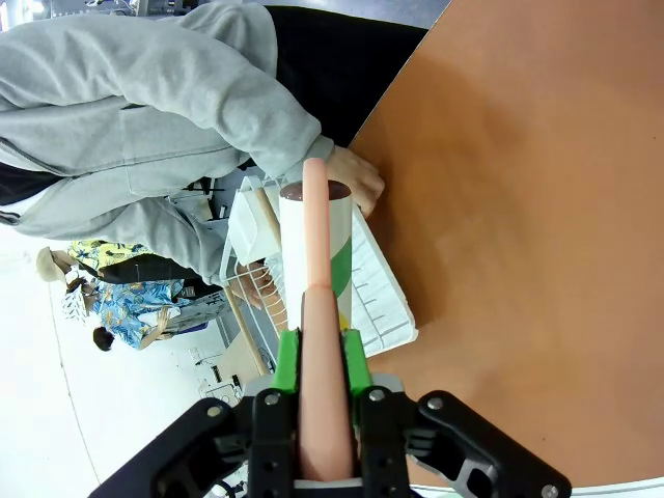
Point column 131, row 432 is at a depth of 462.0 cm.
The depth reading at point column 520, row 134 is 35.7 cm.
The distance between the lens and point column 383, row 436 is 10.4 cm.
